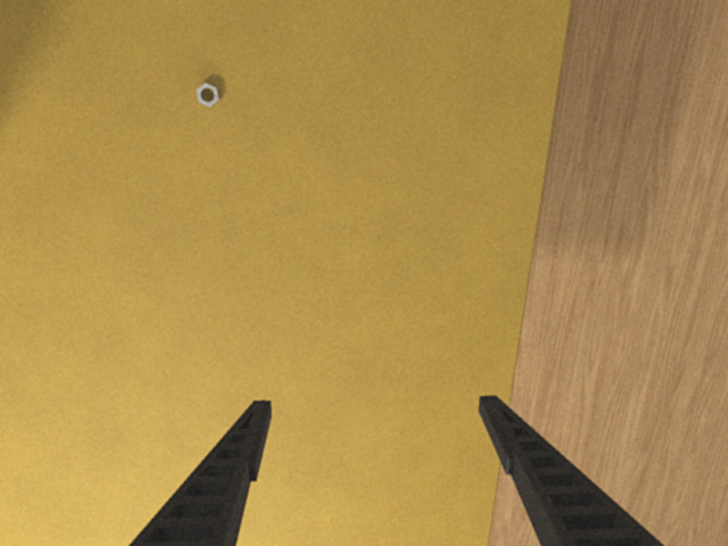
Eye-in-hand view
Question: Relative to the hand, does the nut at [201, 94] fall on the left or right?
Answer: In the photo, the nut at [201, 94] is found to the left of the gripper.

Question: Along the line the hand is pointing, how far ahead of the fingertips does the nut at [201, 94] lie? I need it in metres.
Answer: Along where the gripper points, the separation between its tips and the nut at [201, 94] is 0.28 metres.

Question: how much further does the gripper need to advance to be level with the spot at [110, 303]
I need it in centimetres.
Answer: The fingertips would draw level with the spot at [110, 303] after a forward move of 28 centimetres.

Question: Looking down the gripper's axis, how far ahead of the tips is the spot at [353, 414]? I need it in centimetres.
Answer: Along where the gripper points, the separation between its tips and the spot at [353, 414] is 29 centimetres.

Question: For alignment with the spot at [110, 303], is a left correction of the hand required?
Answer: Yes.

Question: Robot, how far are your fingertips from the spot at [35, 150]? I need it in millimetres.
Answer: The separation between the fingertips and the spot at [35, 150] measures 391 millimetres.

